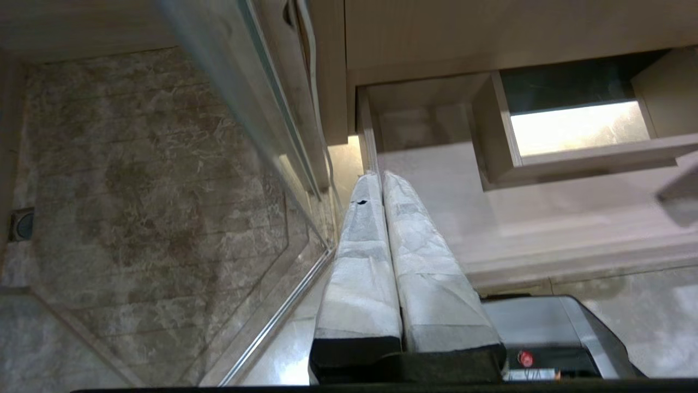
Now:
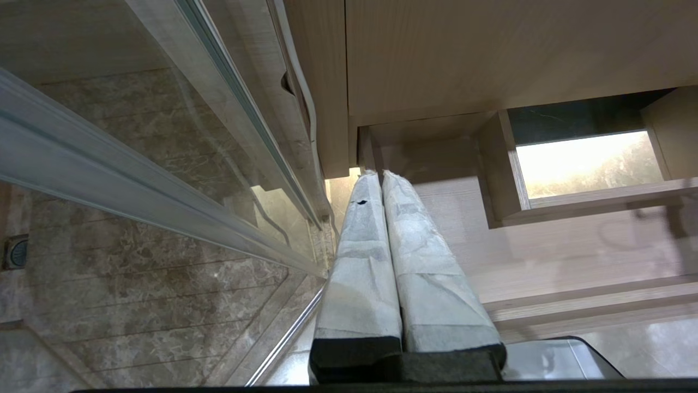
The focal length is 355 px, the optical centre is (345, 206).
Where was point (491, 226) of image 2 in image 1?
[485, 188]
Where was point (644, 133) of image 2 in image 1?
[635, 103]
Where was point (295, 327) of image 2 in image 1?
[295, 294]
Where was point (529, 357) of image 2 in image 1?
[519, 313]
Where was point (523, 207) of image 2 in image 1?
[515, 165]
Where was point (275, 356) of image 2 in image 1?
[275, 322]
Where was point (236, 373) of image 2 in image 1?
[237, 339]
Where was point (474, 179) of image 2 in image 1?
[469, 144]
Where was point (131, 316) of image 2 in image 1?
[134, 284]
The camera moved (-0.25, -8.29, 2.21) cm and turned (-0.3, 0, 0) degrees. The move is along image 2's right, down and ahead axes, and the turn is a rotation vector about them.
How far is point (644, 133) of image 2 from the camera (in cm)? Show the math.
In image 1: (635, 103)
Lens distortion: too large to triangulate
Depth by eye ≈ 80.7 cm
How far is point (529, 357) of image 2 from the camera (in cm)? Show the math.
In image 1: (519, 313)
Lens distortion: small
Corrected for the turn = (519, 313) rotated by (0.3, 0, 0) degrees = (519, 311)
Parallax in y = 311 − 357 = -46 px
Pixels from centre = 311 − 206 = 105 px
Depth = (focal length × move down − pixels from centre × move ahead) / parallax = (355 × (-8.29) − 105 × 2.21) / (-46) = (-2942.95 − 232.05) / (-46) = -3175 / (-46) = 69.0 cm
